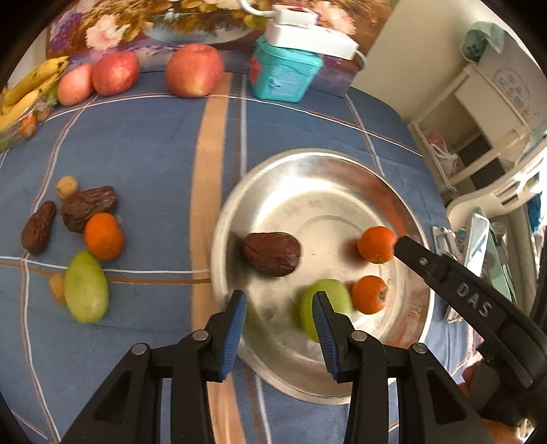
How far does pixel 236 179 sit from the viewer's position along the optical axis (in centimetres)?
17.6

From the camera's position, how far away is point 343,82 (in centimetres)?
27.6

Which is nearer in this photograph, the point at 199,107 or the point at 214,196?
the point at 214,196

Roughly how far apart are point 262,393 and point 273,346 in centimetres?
4.2

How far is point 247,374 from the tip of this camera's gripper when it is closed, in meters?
0.070

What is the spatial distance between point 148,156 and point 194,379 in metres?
0.184

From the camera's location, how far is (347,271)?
0.189 metres

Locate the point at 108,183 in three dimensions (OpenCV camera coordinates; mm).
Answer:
(-152, -51, 139)

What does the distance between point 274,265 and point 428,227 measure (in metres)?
0.263

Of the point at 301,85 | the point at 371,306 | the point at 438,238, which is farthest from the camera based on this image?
the point at 438,238

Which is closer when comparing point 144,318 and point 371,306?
point 144,318

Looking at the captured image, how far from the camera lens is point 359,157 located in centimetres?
25.0

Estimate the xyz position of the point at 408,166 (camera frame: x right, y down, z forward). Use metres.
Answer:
(0.226, -0.126, 0.295)

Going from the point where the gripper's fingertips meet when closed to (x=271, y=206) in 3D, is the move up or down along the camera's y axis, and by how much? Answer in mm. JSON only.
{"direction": "up", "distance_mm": 63}

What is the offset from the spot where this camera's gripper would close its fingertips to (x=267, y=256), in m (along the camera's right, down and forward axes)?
(-0.006, -0.023, 0.015)

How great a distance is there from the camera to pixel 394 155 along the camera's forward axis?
0.952 feet

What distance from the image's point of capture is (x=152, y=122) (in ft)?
0.554

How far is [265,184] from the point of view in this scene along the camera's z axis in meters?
0.165

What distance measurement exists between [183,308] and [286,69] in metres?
0.272

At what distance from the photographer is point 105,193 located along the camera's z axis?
12.2cm

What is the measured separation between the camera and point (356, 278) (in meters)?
0.189

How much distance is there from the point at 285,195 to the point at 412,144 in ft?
1.176

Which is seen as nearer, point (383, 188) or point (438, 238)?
point (383, 188)

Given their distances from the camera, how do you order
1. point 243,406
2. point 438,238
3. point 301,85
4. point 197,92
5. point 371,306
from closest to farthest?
point 243,406
point 371,306
point 197,92
point 301,85
point 438,238

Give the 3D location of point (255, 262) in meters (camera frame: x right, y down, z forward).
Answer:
(-0.015, 0.016, 0.149)

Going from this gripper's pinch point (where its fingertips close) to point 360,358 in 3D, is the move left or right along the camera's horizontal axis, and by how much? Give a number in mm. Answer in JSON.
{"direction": "right", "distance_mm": 32}

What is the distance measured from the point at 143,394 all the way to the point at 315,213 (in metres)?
0.189
